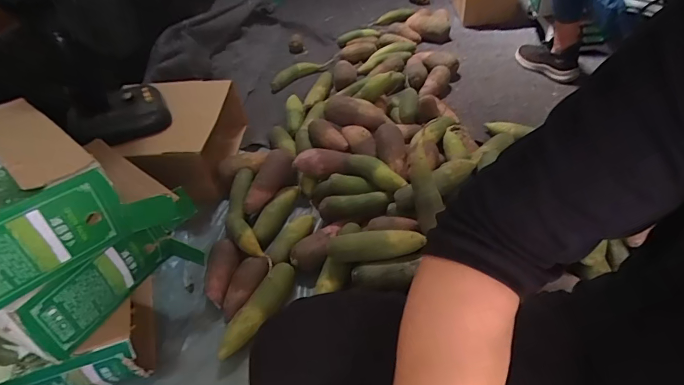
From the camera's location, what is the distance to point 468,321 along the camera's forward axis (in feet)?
0.798

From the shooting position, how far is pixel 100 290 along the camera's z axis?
688mm

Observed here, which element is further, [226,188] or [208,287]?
[226,188]

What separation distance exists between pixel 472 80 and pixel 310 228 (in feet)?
2.613

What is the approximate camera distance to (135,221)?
65.5cm

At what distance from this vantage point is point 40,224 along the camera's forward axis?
55.3cm

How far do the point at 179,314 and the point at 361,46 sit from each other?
1.218m

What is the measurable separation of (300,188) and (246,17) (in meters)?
1.222

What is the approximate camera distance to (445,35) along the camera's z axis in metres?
1.637

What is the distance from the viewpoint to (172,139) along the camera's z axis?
109.4 centimetres

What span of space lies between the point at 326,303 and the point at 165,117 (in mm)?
931

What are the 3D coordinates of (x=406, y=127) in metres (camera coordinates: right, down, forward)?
(0.181, -0.181, 1.124)

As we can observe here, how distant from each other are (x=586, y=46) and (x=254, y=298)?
141.9cm

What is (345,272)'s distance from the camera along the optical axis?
0.802m

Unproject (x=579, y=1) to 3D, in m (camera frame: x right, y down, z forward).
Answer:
(0.745, -0.599, 1.257)

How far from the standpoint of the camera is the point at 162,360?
0.794 m

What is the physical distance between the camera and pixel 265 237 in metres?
0.953

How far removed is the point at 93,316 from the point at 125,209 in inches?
8.42

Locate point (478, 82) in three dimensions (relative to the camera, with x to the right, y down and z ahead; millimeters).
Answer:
(459, -369, 1345)

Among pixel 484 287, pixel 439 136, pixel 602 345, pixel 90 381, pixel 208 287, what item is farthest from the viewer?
pixel 439 136

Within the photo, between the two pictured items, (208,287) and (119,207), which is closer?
(119,207)

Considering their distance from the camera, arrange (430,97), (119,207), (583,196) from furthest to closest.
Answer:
(430,97)
(119,207)
(583,196)

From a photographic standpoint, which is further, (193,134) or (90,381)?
(193,134)
